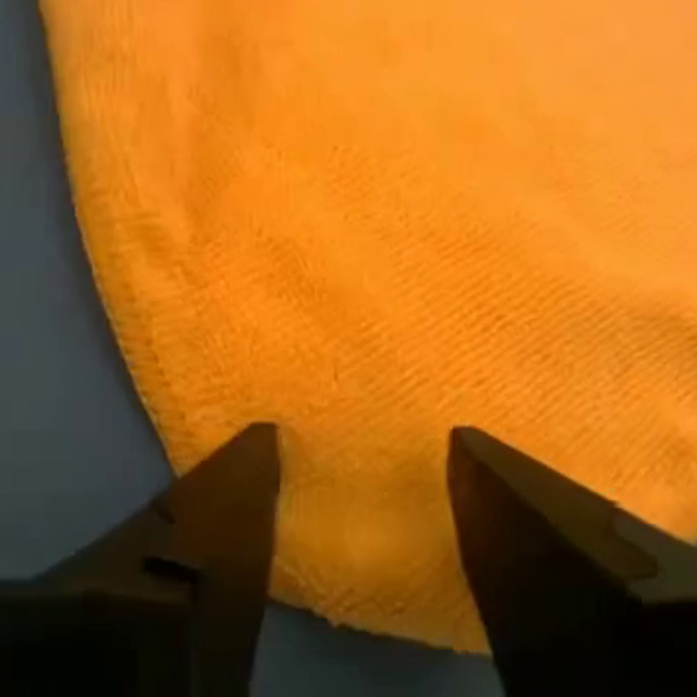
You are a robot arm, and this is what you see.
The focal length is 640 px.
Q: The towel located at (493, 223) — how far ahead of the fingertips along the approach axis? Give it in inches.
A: Roughly 1.9 inches.
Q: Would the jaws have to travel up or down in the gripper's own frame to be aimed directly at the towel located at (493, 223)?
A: The gripper should go up.
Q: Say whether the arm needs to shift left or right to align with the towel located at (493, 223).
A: Looks like right.
